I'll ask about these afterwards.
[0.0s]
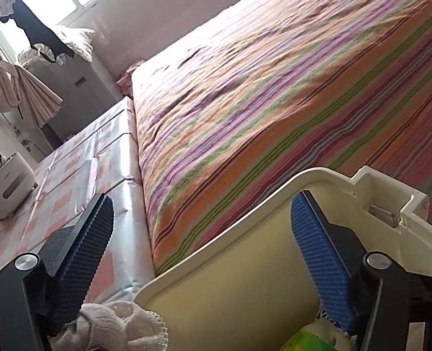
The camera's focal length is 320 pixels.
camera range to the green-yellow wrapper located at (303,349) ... 10 inches
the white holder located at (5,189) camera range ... 30 inches
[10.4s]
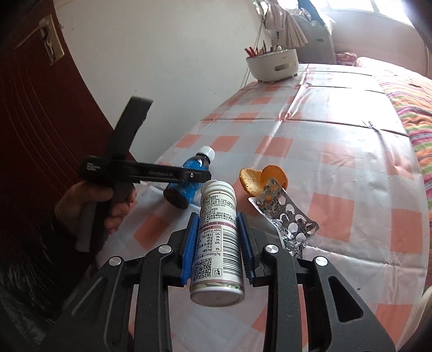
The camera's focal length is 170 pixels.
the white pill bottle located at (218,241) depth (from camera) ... 4 inches
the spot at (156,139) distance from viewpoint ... 25 inches
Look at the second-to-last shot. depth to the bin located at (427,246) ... 7 inches
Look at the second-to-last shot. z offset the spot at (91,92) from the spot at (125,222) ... 68 inches
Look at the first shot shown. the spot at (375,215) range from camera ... 9 inches
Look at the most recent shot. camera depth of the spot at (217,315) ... 5 inches
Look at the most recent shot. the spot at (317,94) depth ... 14 inches
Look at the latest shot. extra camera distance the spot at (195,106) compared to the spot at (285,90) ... 11 inches
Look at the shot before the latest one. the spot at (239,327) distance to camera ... 12 inches
